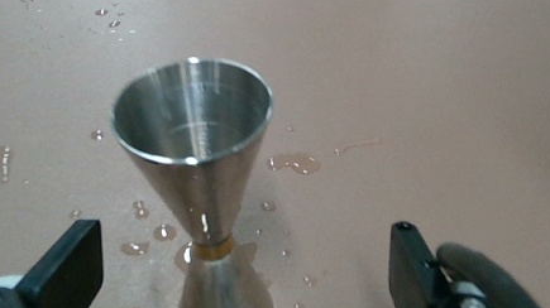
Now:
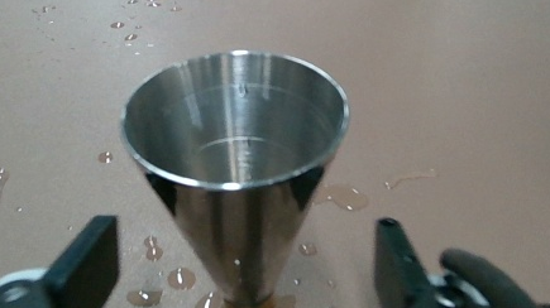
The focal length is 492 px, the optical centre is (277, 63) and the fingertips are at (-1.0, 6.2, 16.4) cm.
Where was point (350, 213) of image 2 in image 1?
[305, 176]
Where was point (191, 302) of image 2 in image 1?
[173, 250]
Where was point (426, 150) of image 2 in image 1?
[373, 121]
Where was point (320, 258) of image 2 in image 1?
[278, 212]
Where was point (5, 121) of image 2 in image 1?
[6, 106]
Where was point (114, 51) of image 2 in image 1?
[99, 37]
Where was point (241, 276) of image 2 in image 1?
[206, 225]
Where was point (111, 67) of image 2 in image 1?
[98, 53]
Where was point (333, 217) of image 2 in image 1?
[290, 180]
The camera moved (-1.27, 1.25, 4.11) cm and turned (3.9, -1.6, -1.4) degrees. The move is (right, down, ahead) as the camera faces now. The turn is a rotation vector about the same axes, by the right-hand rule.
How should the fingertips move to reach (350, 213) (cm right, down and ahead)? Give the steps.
In image 1: (305, 176)
Lens distortion: small
Without the rotation = (305, 176) rotated by (-3.9, 1.6, 1.4) degrees = (316, 213)
Disparity in x = 316 - 350 = -34 px
Pixels from centre = 316 - 277 = 39 px
Depth = (focal length · move right - pixels from centre · move ahead) / disparity = (492 · (-1.27) - 39 · 4.11) / (-34) = (-624.84 - 160.29) / (-34) = -785.13 / (-34) = 23.1 cm
Right of the camera = (x - centre x) · depth / focal length = (350 - 277) · 23.1 / 492 = 3.4 cm
Down from the camera = (y - centre y) · depth / focal length = (213 - 63) · 23.1 / 492 = 7.0 cm
Offset = (right, down, depth) - fingertips = (3.4, 7.0, 23.1) - (-1.0, 6.2, 16.4) = (4.4, 0.8, 6.7) cm
Between the fingers? no
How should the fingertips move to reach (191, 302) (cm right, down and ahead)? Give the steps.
In image 1: (173, 250)
Lens distortion: small
Without the rotation = (173, 250) rotated by (-3.9, 1.6, 1.4) degrees = (179, 286)
Disparity in y = 286 - 302 = -16 px
Pixels from centre = 286 - 63 = 223 px
Depth = (focal length · move down - pixels from centre · move ahead) / disparity = (492 · 1.25 - 223 · 4.11) / (-16) = (615 - 916.53) / (-16) = -301.53 / (-16) = 18.8 cm
Right of the camera = (x - centre x) · depth / focal length = (191 - 277) · 18.8 / 492 = -3.3 cm
Down from the camera = (y - centre y) · depth / focal length = (302 - 63) · 18.8 / 492 = 9.1 cm
Offset = (right, down, depth) - fingertips = (-3.3, 9.1, 18.8) - (-1.0, 6.2, 16.4) = (-2.3, 2.9, 2.4) cm
Between the fingers? no
